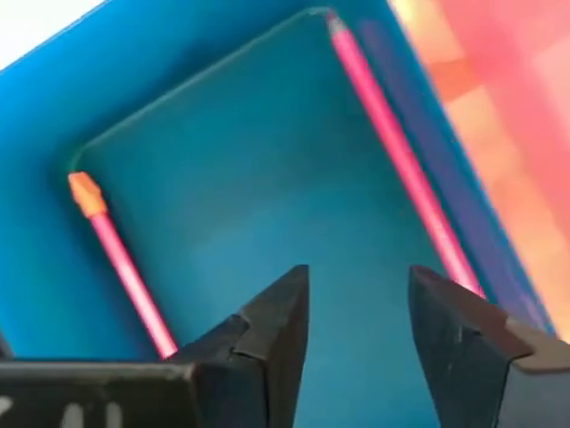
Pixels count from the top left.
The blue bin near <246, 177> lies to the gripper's left.
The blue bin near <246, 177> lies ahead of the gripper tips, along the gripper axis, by 9.8 centimeters.
